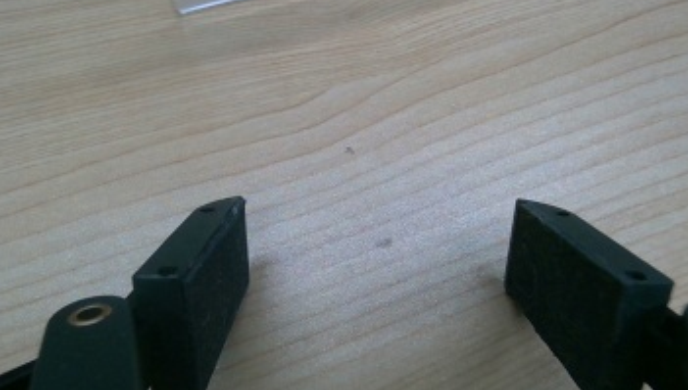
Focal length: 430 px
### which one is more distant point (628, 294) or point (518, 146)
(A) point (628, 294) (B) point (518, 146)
B

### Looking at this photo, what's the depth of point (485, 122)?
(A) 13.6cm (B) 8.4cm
A

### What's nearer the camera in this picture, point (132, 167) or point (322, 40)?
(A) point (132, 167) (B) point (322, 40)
A

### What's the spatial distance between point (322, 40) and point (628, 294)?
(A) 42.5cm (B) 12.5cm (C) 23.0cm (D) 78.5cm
B

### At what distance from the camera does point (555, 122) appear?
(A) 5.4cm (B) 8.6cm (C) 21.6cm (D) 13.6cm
D

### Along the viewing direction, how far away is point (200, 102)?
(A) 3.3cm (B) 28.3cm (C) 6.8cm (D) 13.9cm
D

